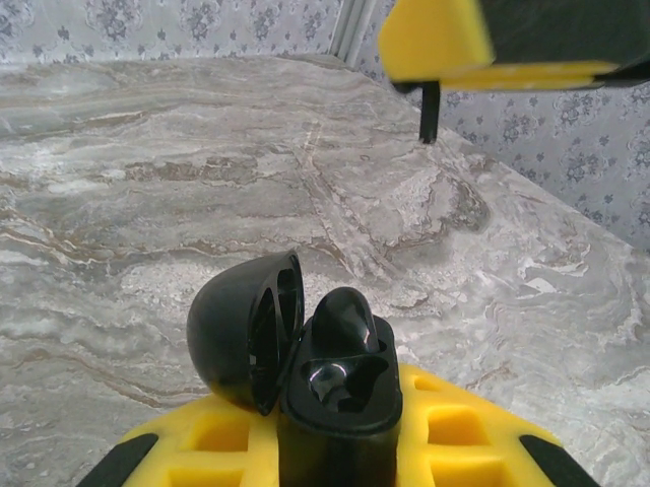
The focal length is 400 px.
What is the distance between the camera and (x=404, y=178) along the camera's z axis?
0.467 metres

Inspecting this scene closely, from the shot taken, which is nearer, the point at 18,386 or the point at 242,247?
the point at 18,386

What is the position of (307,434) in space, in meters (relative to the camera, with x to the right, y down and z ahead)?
(-0.003, 0.028, 0.058)

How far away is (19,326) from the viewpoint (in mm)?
213

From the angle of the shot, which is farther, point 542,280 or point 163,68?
point 163,68

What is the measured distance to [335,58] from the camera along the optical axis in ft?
2.344

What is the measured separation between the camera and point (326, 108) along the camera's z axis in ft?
1.785

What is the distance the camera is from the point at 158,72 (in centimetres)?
47.1

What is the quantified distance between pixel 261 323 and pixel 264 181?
315mm

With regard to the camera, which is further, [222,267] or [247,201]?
[247,201]

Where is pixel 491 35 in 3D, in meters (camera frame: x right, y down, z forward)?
(0.039, -0.050, 0.095)

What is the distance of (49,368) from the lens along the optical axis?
0.202 m

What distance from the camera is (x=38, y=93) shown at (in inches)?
14.44

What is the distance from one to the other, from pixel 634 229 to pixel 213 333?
70.1 centimetres

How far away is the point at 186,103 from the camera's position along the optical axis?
0.437 meters

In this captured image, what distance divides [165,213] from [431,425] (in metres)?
0.284

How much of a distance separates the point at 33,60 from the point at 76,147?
6.23 inches

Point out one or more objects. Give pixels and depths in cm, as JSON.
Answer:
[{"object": "black hinged charging case", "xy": [340, 391], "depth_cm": 7.3}, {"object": "glossy black earbud", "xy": [346, 315], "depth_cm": 8.3}]
